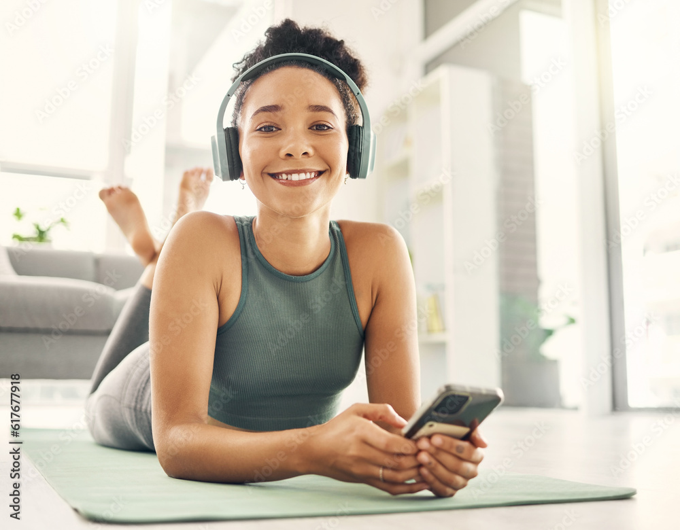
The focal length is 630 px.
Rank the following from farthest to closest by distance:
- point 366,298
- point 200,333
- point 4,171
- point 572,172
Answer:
point 4,171
point 572,172
point 366,298
point 200,333

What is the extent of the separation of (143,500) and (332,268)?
521mm

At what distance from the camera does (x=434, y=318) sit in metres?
4.07

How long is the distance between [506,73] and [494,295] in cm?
138

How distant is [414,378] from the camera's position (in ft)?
3.61

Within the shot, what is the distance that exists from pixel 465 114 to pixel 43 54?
114 inches

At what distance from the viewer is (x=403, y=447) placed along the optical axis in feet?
2.42

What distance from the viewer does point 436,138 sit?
14.1 feet

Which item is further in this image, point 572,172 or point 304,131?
point 572,172

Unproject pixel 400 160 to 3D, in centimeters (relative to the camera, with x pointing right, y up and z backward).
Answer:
(44, 75, -450)

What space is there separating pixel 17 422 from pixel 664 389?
2.70 metres

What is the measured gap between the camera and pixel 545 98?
358cm

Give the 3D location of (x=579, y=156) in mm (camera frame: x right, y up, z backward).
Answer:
(1225, 556, -3225)

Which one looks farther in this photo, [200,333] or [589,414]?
[589,414]

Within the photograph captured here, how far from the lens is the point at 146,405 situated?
1.37 meters

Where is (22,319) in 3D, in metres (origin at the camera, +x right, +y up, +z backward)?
(-1.28, -0.22, -2.55)

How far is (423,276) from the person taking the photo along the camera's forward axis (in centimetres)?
428

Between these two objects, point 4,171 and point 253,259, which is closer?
point 253,259

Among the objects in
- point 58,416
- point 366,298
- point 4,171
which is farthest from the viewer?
point 4,171

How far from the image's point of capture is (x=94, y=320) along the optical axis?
271cm

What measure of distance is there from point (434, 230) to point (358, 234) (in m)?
3.16

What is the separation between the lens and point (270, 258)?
111 cm

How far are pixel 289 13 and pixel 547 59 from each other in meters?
2.08
